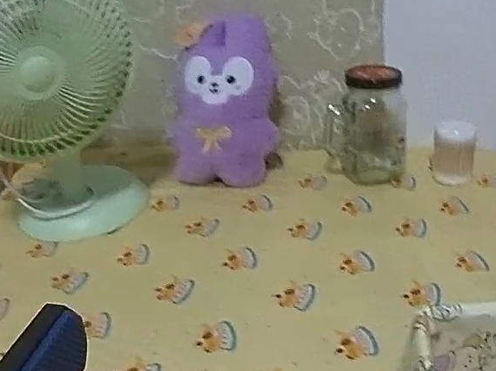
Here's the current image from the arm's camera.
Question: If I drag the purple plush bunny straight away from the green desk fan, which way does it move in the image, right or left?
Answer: right

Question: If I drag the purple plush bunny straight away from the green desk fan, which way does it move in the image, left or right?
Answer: right

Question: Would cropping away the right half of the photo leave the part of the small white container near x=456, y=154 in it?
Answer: no

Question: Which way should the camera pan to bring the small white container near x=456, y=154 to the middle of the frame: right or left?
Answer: right

